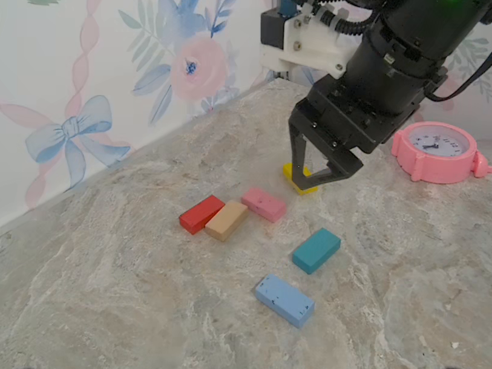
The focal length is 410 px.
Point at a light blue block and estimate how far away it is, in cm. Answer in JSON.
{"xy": [275, 293], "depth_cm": 44.3}
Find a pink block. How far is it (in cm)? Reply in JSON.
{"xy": [263, 204], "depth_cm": 55.8}
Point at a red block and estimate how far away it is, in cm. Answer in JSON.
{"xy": [203, 212], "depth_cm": 55.3}
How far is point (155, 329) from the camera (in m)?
0.431
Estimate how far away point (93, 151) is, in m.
0.677
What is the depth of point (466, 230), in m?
0.517
